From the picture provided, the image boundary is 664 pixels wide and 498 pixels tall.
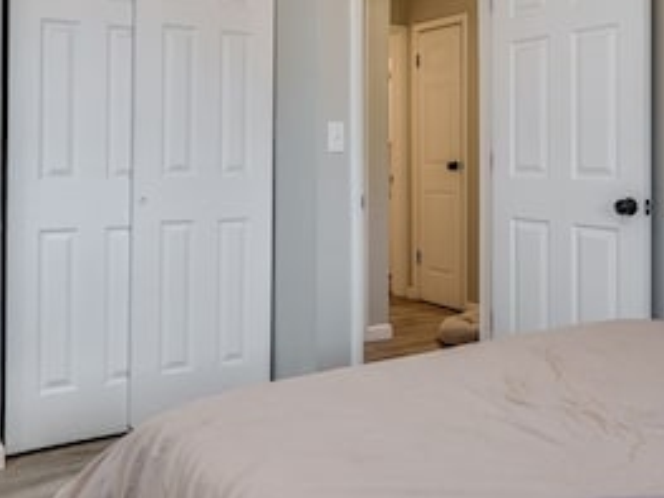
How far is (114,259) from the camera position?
2.87 meters

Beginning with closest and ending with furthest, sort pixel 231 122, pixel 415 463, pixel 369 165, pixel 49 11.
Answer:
pixel 415 463 < pixel 49 11 < pixel 231 122 < pixel 369 165

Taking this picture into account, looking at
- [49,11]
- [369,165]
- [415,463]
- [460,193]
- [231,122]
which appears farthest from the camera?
[460,193]

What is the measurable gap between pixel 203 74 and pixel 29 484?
1.65 metres

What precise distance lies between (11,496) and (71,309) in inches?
26.0

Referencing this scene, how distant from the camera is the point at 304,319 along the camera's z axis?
306cm

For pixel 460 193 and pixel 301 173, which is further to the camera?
pixel 460 193

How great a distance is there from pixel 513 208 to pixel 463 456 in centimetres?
224

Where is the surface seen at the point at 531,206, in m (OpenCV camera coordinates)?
(0.85, -0.20, 3.13)

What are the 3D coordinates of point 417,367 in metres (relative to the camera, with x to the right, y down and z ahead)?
(0.17, 0.23, 1.54)

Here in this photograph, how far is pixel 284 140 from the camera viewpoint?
10.3 feet

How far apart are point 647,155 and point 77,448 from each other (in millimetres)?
2419

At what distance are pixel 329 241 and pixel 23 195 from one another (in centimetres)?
118

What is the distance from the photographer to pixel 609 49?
2.76m

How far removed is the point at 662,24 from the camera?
9.06ft

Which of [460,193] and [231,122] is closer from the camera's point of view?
[231,122]

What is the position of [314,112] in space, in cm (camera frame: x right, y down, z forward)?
(-8, -57, 291)

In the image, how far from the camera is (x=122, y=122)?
2.81m

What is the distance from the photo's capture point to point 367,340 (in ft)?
14.8

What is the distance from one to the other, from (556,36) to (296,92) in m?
1.10

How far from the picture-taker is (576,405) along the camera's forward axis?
4.40 ft

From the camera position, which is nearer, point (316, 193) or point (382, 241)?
point (316, 193)

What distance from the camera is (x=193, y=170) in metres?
2.98
